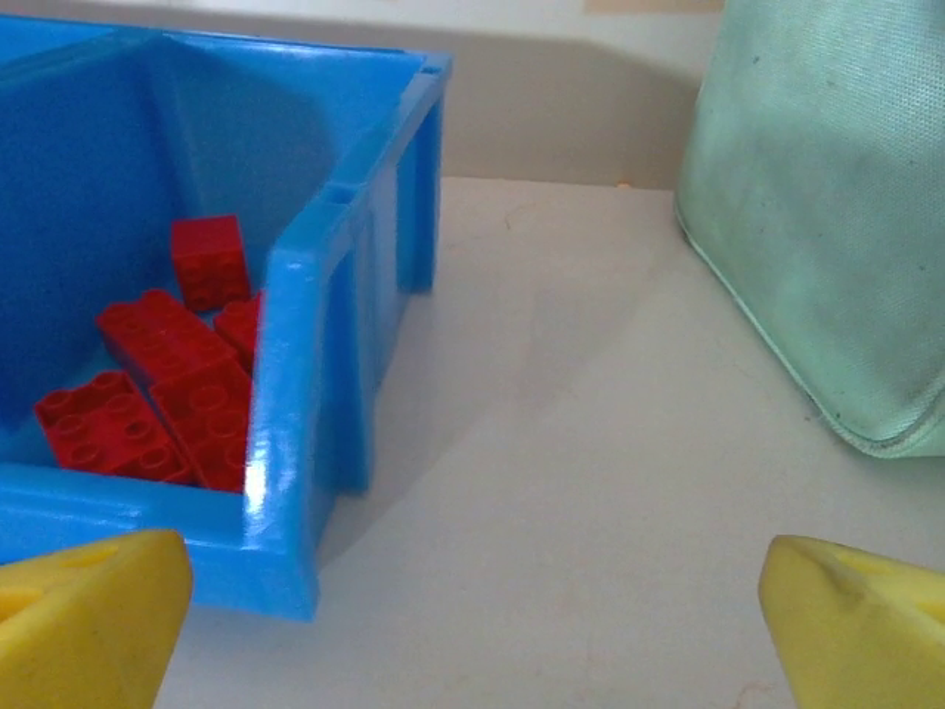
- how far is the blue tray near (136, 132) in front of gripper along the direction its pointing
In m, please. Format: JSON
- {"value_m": 0.214}
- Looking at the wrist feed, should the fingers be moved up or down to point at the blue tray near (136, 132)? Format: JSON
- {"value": "up"}
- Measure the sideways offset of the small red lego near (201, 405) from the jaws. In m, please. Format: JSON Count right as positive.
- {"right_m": -0.099}
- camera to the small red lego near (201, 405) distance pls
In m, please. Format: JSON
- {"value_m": 0.208}
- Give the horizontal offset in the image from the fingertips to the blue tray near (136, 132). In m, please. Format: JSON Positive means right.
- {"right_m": -0.158}
